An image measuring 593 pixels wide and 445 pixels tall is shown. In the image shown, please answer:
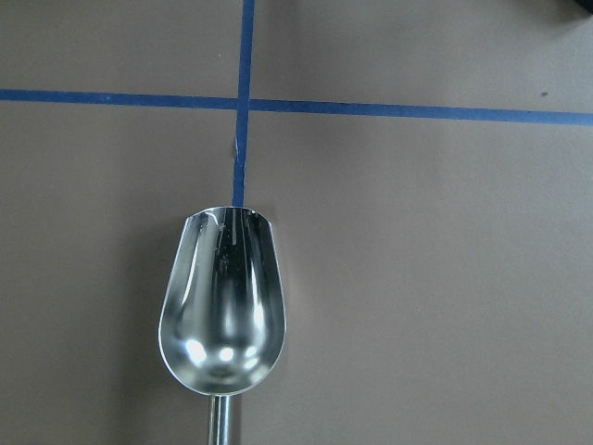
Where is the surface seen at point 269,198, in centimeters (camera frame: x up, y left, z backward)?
(1.9, 2.5, -37.4)

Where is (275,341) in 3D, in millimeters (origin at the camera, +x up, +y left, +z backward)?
(-95, 17, -337)

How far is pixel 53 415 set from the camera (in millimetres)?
372

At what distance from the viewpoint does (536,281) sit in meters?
0.37

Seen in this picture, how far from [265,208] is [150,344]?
155mm

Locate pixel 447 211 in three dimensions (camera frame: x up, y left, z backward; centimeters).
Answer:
(0.8, -13.0, -37.3)

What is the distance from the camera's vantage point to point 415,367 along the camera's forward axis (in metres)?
0.37

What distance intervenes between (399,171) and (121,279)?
0.854 ft

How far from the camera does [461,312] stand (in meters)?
0.37

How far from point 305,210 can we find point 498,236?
0.17 metres

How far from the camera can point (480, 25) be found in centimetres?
37.4

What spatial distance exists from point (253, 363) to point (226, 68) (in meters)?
0.25

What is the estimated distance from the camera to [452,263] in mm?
372

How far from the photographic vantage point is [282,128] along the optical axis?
14.77 inches

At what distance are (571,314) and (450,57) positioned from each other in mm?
247

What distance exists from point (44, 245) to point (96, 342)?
0.317 feet

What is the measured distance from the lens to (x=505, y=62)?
374mm

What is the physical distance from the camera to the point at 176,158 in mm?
375
